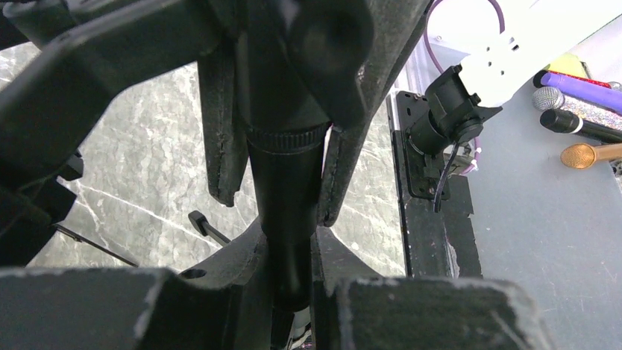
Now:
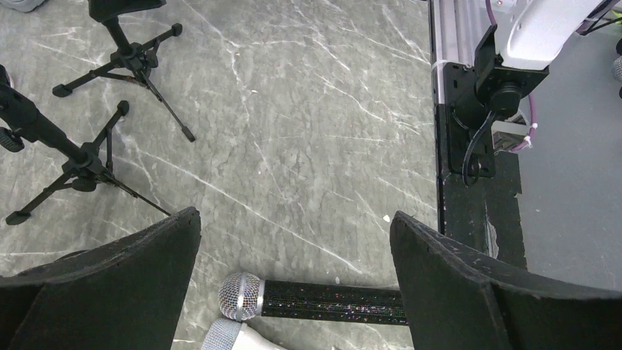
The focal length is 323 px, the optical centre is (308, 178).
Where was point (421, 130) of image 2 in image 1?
[381, 156]
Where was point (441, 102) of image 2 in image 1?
[396, 129]
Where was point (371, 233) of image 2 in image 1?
hidden
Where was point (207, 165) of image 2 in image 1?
[163, 199]
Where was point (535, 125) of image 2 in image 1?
[479, 150]
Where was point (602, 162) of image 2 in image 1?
[534, 181]
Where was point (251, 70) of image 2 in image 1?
hidden
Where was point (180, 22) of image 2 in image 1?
hidden
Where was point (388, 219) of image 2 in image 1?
[355, 248]
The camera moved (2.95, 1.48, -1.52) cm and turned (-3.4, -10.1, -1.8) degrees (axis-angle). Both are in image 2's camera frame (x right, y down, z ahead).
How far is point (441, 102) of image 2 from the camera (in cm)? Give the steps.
In image 1: (396, 129)
Lens distortion: small
With the camera's turn undone = (396, 129) rotated by (3.4, 10.1, 1.8) degrees = (464, 109)
Parallax in x = 464 - 441 = 23 px
Pixels from centre = 464 - 308 = 156 px
Depth = (focal length * move right - pixels from centre * move ahead) / parallax = (323 * 2.95 - 156 * (-1.52)) / 23 = (952.85 - (-237.12)) / 23 = 1189.97 / 23 = 51.7 cm
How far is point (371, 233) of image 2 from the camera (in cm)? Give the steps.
In image 1: hidden, so can't triangulate
Depth by eye: about 42.6 cm
